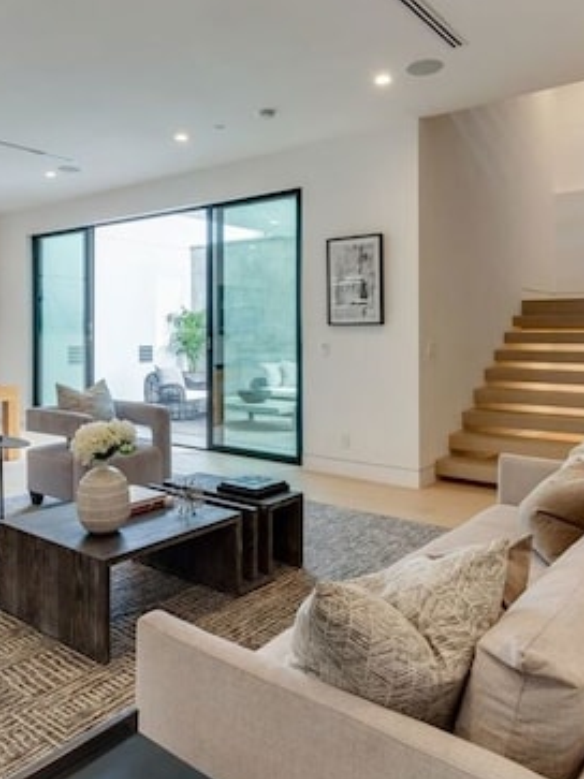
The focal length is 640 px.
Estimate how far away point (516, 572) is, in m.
1.52
